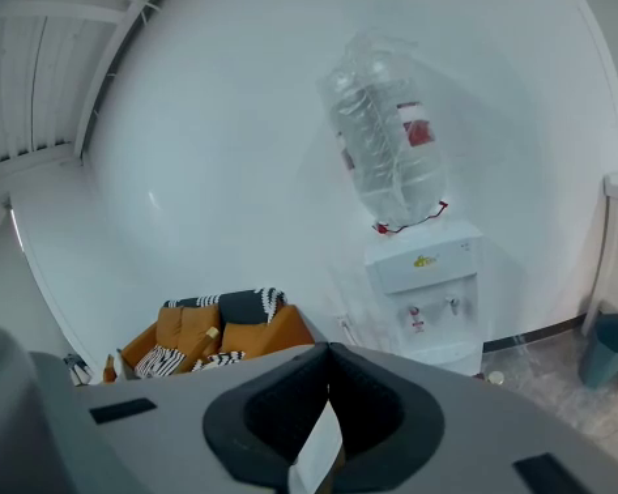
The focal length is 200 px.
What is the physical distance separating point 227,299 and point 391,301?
1.078m

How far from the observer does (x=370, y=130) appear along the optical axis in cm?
39.3

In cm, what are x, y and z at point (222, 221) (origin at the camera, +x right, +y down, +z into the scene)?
(-47.1, -13.8, 103.9)

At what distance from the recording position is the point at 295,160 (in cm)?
75.1

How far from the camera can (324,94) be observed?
0.444 m

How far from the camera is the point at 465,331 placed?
46.5 cm

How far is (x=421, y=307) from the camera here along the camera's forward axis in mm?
492

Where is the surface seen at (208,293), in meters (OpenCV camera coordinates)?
(-0.748, 0.340, 1.379)

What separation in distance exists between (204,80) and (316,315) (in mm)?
1361

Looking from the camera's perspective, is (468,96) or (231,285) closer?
(468,96)

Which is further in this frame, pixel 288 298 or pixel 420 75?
pixel 288 298

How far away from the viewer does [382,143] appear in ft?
1.289

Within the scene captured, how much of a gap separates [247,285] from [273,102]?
37.83 inches

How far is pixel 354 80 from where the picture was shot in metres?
0.365

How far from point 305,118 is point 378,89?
0.387 meters

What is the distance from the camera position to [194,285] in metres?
1.427

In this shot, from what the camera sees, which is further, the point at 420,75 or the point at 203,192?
the point at 203,192

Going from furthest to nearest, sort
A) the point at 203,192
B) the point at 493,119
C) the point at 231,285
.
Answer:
the point at 231,285
the point at 203,192
the point at 493,119

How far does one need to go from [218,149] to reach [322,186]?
56.0 centimetres

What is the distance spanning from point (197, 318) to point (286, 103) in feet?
4.660

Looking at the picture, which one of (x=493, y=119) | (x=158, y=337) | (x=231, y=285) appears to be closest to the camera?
(x=493, y=119)

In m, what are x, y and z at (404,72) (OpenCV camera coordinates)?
(0.209, -0.404, 0.333)

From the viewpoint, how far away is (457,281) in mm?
415
